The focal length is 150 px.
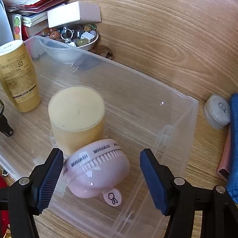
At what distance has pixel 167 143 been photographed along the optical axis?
191mm

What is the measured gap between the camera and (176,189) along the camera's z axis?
0.234ft

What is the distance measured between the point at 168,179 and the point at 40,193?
0.072 metres

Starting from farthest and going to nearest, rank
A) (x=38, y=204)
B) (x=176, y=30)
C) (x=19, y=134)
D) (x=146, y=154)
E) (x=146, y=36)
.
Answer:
1. (x=146, y=36)
2. (x=176, y=30)
3. (x=19, y=134)
4. (x=146, y=154)
5. (x=38, y=204)

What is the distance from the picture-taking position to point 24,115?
188mm

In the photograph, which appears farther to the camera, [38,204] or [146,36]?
[146,36]

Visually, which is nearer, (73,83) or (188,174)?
(188,174)

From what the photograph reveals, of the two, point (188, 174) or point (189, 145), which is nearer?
point (189, 145)

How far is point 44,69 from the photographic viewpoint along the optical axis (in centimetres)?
24.3

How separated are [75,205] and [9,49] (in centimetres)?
18.2

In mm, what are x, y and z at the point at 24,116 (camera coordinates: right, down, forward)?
(-137, -3, 188)

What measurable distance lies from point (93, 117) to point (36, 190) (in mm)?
78

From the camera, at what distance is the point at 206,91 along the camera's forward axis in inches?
10.58

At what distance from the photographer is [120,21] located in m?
0.239

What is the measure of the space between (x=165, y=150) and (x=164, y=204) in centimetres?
12.6

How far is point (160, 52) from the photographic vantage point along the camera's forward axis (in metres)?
0.255

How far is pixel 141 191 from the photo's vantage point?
0.545 ft

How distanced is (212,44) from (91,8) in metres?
0.219

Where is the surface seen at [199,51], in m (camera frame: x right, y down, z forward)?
(0.146, -0.116, 0.221)

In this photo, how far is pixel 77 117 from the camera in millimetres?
127

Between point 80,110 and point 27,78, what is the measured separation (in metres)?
0.087

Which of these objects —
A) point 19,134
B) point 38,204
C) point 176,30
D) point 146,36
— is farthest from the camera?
point 146,36

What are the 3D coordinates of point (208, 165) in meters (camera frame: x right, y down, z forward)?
(0.146, 0.074, 0.203)
